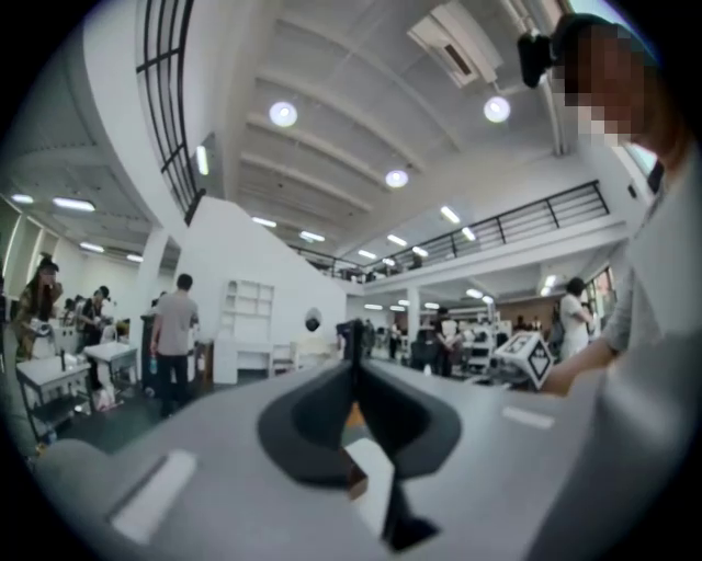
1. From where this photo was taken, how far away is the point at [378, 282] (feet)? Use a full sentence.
From the lens, the point at [378, 282] is about 19.2 feet away.
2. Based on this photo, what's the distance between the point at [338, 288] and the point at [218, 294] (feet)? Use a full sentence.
Measured in 3D, the distance from the point at [338, 288] to the point at [218, 294] is 9.2 feet.
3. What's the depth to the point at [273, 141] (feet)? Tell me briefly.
The camera depth at the point at [273, 141] is 12.8 feet.
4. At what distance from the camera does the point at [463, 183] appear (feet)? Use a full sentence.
The point at [463, 183] lies at roughly 12.3 feet from the camera.
